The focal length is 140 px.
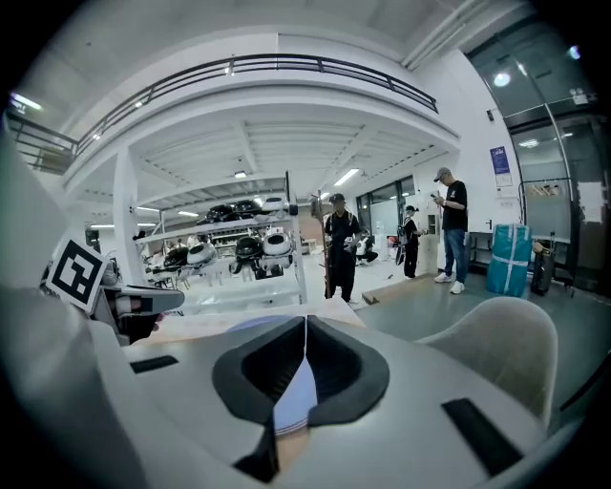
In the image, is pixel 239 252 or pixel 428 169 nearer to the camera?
pixel 239 252

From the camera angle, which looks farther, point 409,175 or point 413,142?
point 409,175

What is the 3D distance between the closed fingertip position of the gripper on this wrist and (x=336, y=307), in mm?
365

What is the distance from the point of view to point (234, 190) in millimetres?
1563

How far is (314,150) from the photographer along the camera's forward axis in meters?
2.573

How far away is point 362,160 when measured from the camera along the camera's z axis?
3124 mm

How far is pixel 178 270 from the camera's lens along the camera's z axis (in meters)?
1.201

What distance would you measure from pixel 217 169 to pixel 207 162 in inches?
13.55

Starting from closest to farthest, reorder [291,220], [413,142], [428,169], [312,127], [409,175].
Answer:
[291,220]
[312,127]
[413,142]
[428,169]
[409,175]

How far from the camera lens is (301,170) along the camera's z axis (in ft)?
11.321

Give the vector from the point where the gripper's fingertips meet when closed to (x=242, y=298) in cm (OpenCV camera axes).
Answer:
(-67.7, 50.2, 131.8)

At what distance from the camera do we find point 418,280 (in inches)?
84.11

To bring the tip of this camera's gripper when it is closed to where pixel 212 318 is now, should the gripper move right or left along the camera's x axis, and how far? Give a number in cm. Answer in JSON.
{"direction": "left", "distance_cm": 31.2}

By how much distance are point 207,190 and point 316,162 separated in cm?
259.4

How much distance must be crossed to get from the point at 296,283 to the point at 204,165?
291.4 cm

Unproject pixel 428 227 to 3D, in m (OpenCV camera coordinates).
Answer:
(2.509, -0.389, 2.474)

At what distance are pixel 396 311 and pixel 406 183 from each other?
3.733 meters

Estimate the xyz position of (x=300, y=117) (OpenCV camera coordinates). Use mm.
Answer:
(-90, -1699, 1539)

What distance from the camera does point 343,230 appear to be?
1801mm

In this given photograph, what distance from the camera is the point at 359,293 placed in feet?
8.144

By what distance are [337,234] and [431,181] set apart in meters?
2.857

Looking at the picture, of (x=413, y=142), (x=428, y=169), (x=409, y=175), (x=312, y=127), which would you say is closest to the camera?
(x=312, y=127)

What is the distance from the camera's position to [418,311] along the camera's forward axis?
132.9 cm

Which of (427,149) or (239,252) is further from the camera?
(427,149)

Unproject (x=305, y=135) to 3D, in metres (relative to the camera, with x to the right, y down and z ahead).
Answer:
(-0.018, -1.865, 2.071)

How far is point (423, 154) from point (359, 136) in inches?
71.63

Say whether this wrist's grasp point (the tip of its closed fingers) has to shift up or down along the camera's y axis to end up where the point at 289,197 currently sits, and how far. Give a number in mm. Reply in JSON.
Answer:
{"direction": "up", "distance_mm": 518}
